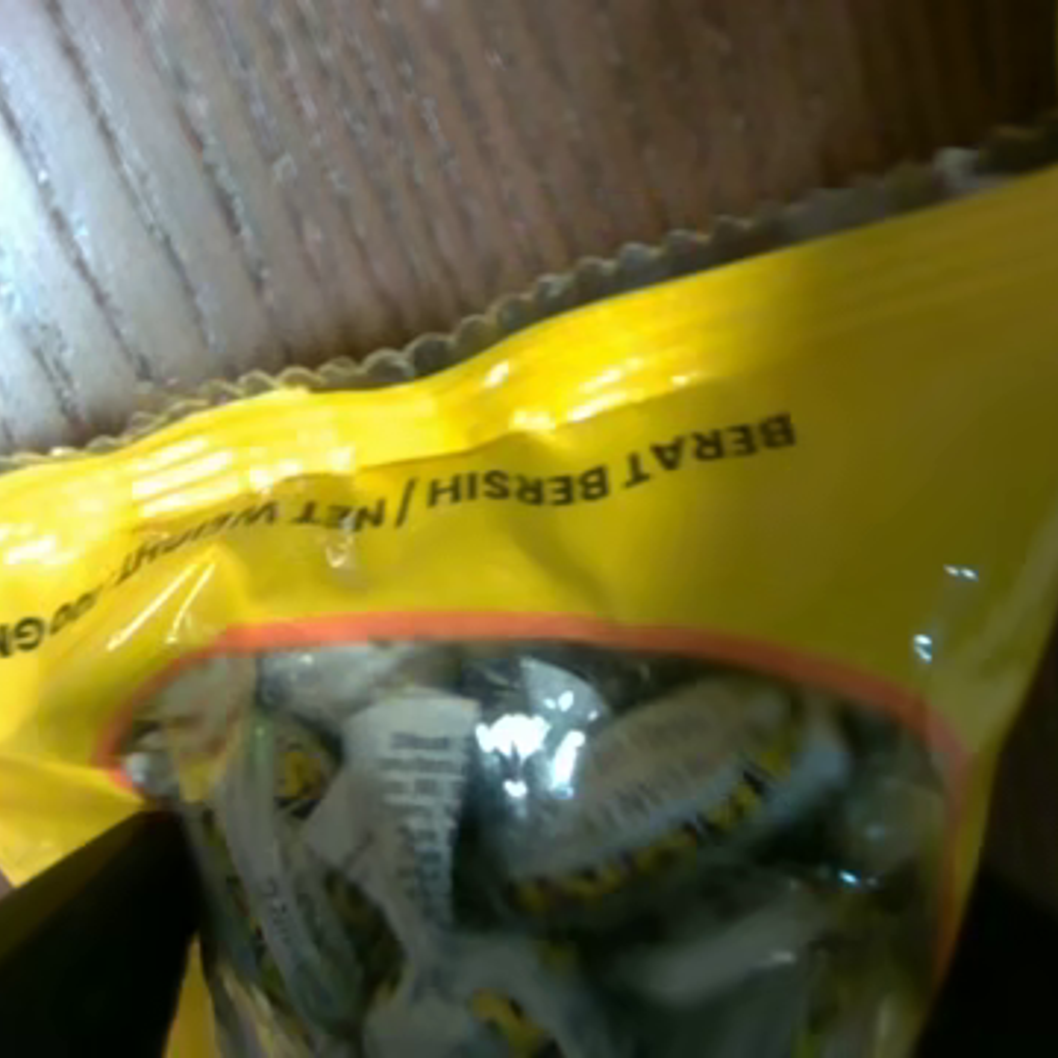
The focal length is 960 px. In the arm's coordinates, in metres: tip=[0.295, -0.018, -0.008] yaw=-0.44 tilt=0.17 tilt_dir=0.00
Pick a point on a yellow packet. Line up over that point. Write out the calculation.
Yellow packet: pixel (753, 474)
Where the gripper would land: (497, 819)
Offset right in the picture ≈ 0.015 m
Offset up in the picture ≈ 0.046 m
Picture right, in the arm's axes = (cos(yaw), sin(yaw)) = (cos(-0.44), sin(-0.44)) = (0.905, -0.426)
Picture up, in the arm's axes = (-sin(yaw), cos(yaw)) = (0.426, 0.905)
Move = offset right * picture right + offset up * picture up = 0.015 * (0.905, -0.426) + 0.046 * (0.426, 0.905) = (0.033, 0.035) m
New position = tip + move = (0.295, -0.018) + (0.033, 0.035) = (0.328, 0.017) m
Length of the move = sqrt(0.033^2 + 0.035^2) = 0.048 m
Lined up before moving (within 0.02 m)? 0.048 >= 0.02, so no
